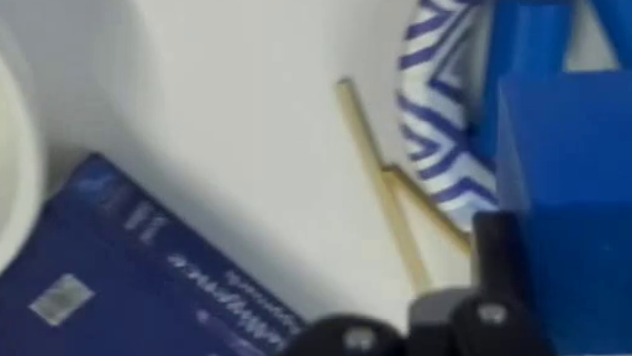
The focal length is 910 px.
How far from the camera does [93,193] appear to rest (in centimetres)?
38.8

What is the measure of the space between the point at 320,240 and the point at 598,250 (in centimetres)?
26.8

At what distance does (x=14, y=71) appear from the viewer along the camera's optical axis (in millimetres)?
340

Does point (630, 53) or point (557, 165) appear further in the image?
point (630, 53)

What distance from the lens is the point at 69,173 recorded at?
411 millimetres

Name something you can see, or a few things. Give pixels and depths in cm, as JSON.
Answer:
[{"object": "patterned bowl", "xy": [432, 61], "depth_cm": 32.0}, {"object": "rectangular block", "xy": [607, 221], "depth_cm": 13.7}]

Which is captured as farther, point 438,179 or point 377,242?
point 377,242

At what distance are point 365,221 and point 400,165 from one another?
3.2 centimetres

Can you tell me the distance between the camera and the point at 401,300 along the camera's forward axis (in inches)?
16.13

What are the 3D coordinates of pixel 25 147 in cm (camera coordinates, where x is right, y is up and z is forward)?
(-10.5, 1.1, 34.8)

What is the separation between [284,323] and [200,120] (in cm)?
9.8

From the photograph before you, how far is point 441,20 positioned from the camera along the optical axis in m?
0.312

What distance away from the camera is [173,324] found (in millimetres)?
392

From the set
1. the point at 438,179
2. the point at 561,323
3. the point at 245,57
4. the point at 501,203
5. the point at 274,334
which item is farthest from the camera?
the point at 274,334

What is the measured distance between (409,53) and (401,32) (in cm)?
3.6

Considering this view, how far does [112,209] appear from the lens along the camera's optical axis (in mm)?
390

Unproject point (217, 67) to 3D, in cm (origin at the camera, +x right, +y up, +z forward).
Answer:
(-3.9, 4.5, 37.7)

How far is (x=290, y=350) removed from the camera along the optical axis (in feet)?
0.388
